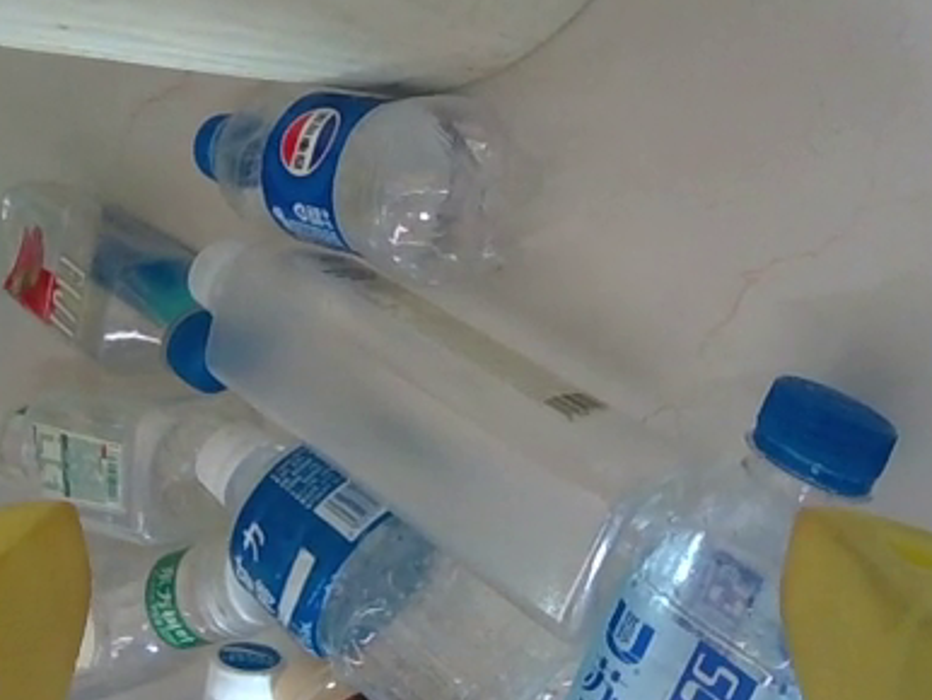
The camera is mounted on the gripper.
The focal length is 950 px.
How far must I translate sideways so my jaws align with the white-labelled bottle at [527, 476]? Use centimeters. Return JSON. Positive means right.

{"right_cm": 2.7}

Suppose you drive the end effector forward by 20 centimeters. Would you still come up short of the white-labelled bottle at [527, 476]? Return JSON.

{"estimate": false}

